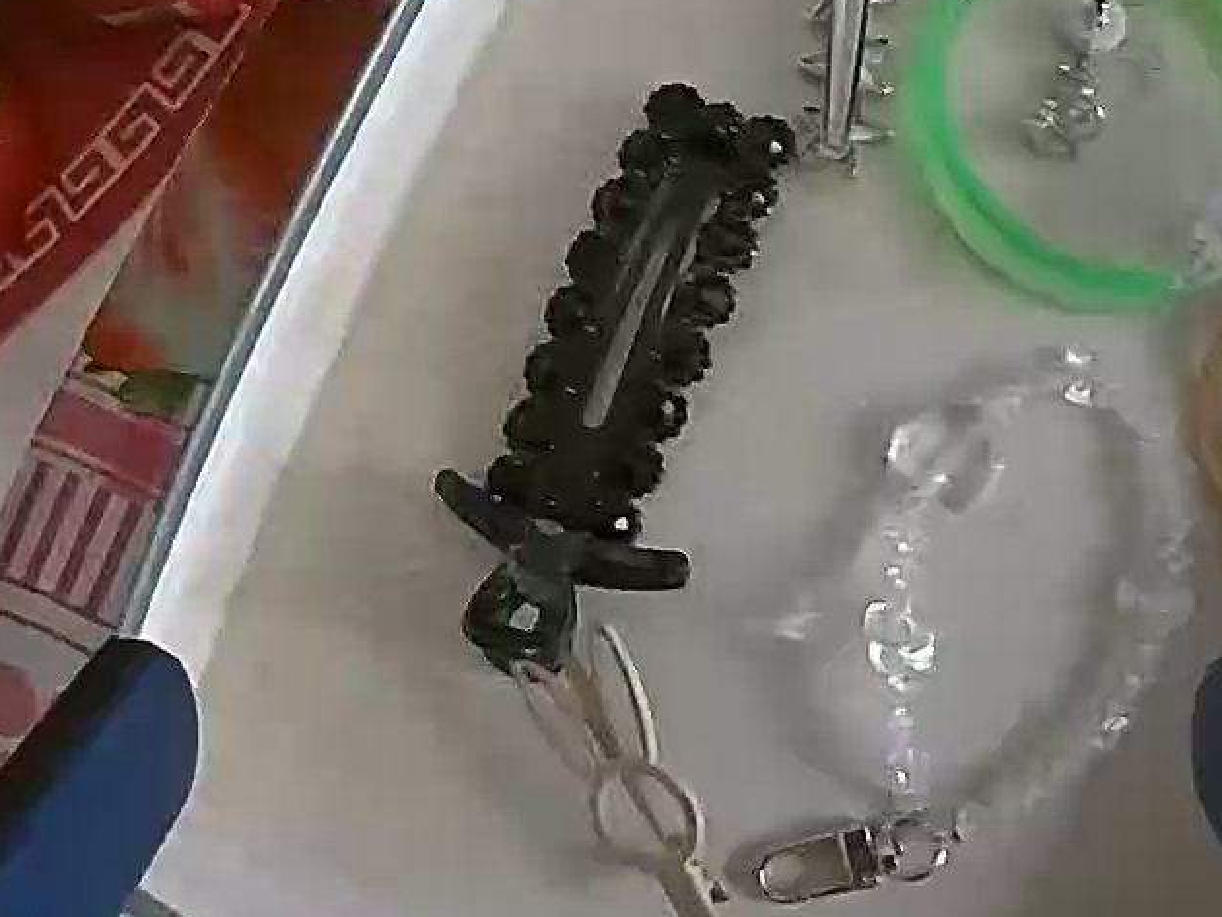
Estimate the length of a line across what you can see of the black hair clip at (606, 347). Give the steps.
Physical size ≈ 10.5 cm
Opposite edges: (525, 669), (674, 84)
Size in the image = √((674 - 525)² + (669 - 84)²) = 604 px
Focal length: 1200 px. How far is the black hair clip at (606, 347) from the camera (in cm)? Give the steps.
Depth = focal length · physical size / size in the image = 1200 · 10.5 / 604 = 20.9 cm
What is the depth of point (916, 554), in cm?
19.9
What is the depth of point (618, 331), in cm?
20.3
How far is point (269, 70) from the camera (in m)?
0.208
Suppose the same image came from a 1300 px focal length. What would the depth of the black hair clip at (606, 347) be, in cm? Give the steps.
Depth = focal length · physical size / size in the image = 1300 · 10.5 / 604 = 22.6 cm
